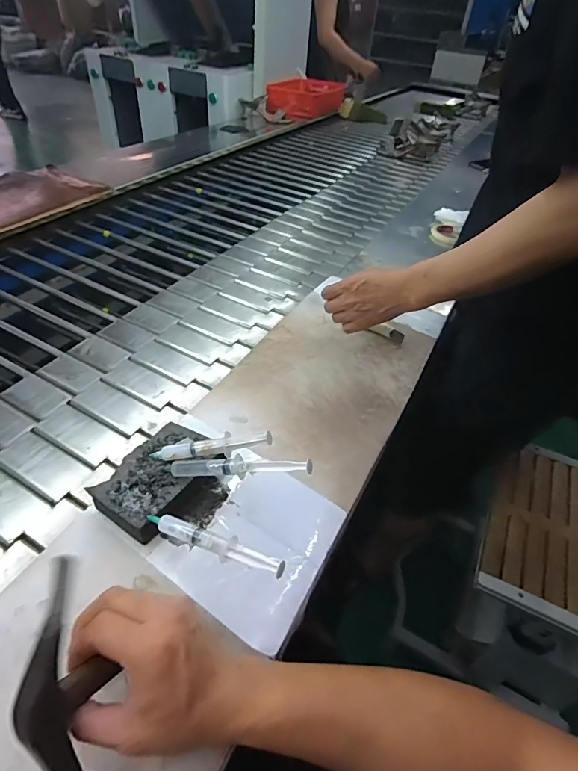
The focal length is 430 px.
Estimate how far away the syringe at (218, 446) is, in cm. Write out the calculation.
Opposite edges: (152, 453), (272, 441)
Physical size ~ 13.1 cm
Size in pixels = sqrt((272 - 152)**2 + (453 - 441)**2) = 121 px
Depth = focal length * physical size / size in pixels = 430 * 13.1 / 121 = 46.6 cm
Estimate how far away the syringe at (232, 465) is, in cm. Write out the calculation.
Opposite edges: (170, 465), (312, 465)
Physical size ~ 14.7 cm
Size in pixels = 312 - 170 = 142 px
Depth = focal length * physical size / size in pixels = 430 * 14.7 / 142 = 44.5 cm
